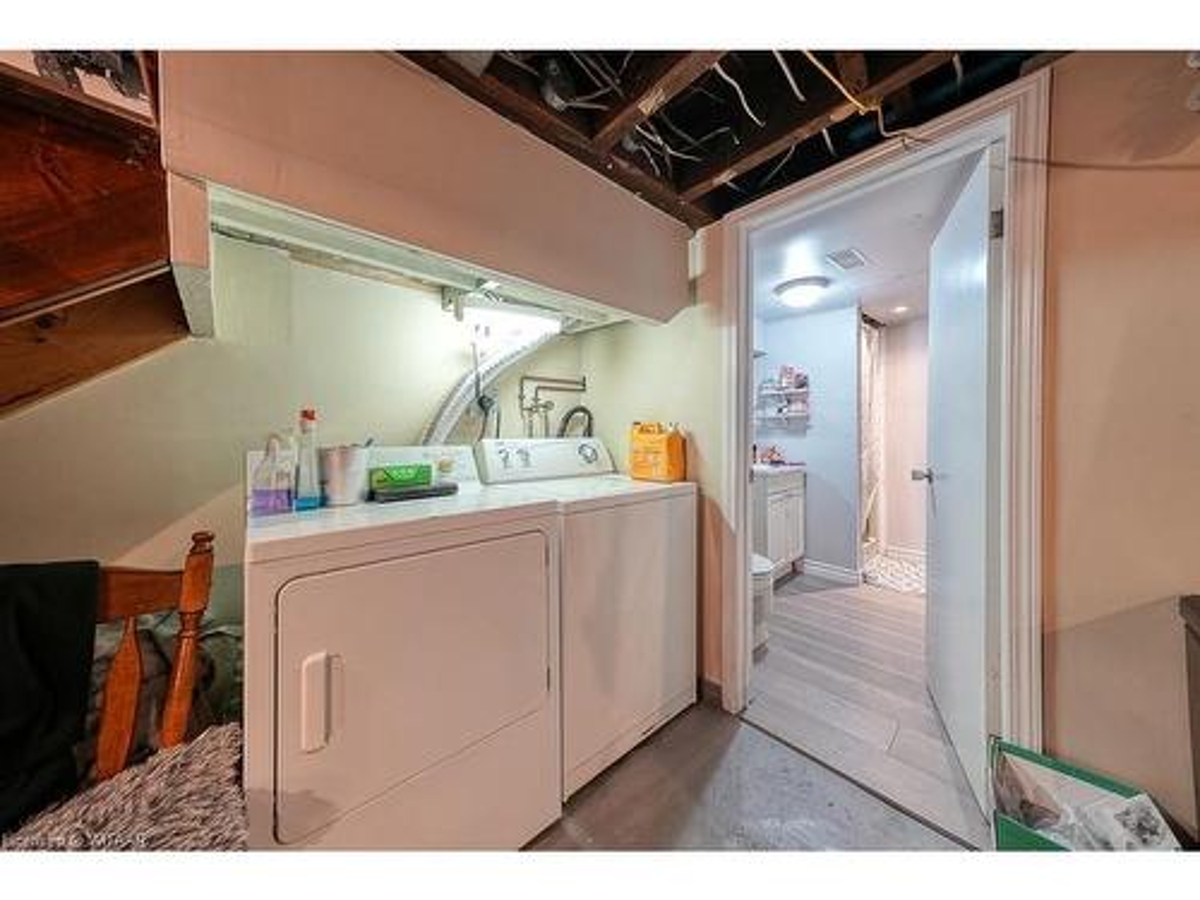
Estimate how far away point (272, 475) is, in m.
1.136
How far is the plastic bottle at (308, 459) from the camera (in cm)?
121.8
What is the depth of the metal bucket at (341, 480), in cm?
125.6
